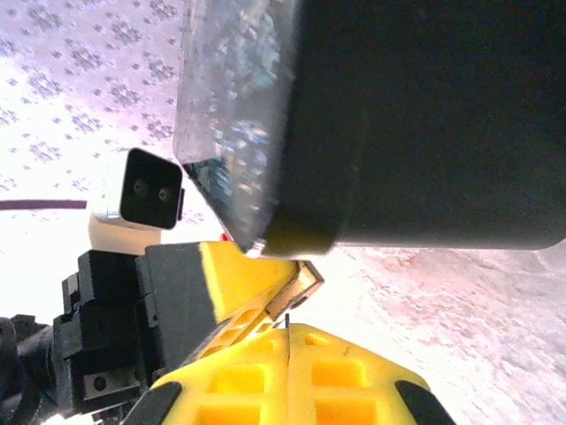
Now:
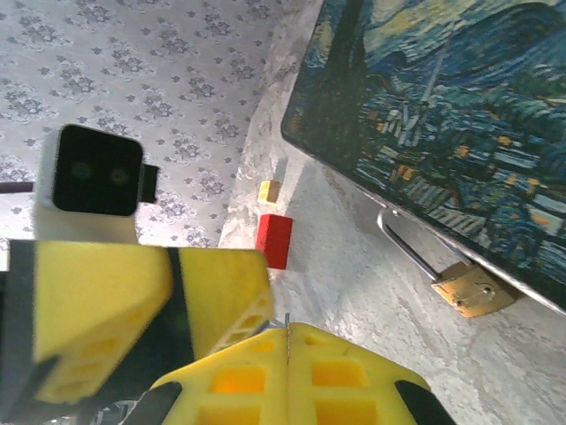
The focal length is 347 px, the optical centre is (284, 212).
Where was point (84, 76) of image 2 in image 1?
[50, 146]
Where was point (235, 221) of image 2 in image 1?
hidden
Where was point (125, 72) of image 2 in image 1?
[86, 133]
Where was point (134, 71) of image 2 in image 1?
[95, 130]
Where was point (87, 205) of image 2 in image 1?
moved
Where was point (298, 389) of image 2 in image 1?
on the gripper
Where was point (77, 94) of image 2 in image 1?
[47, 163]
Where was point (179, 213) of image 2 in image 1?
hidden
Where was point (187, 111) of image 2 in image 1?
hidden
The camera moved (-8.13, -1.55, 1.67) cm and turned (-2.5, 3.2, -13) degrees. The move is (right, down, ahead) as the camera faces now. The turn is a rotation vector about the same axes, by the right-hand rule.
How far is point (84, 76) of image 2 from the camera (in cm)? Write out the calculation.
In image 1: (50, 146)
Lens distortion: small
Without the rotation = (50, 146) rotated by (2.5, -3.2, 13) degrees = (42, 71)
Shift in x = 42 - 84 = -42 px
Pixels from centre = 42 - 284 = -242 px
Depth = (focal length * move right - pixels from centre * move ahead) / shift = (347 * (-8.13) - (-242) * 1.67) / (-42) = (-2821.11 - (-404.14)) / (-42) = -2416.97 / (-42) = 57.5 cm
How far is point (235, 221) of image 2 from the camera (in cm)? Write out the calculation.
In image 1: hidden, so can't triangulate
Depth by eye ~ 60.0 cm
